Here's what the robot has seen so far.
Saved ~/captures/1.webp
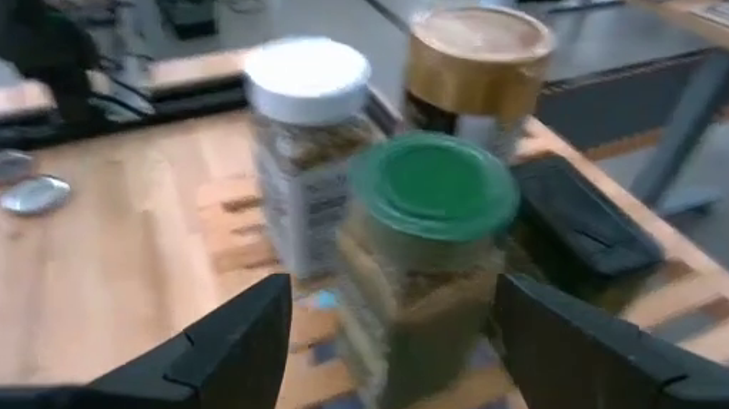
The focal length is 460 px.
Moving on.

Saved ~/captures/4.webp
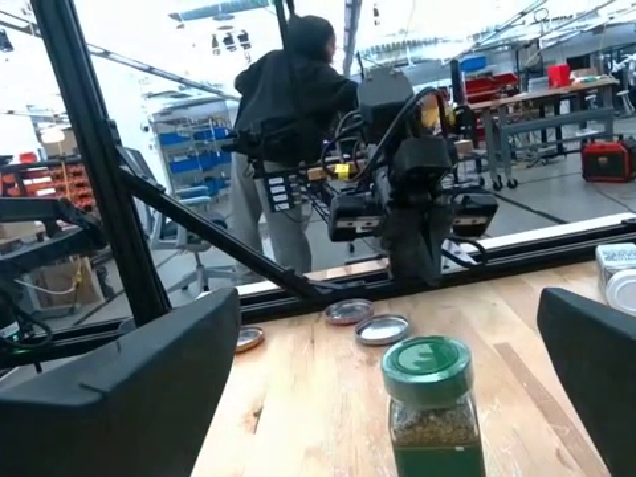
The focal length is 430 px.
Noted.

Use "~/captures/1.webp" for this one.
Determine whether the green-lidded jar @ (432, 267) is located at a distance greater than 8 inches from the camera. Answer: nope
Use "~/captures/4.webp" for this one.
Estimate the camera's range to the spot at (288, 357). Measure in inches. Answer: 18.7 inches
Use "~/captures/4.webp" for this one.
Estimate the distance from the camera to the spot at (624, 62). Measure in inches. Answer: 161.2 inches
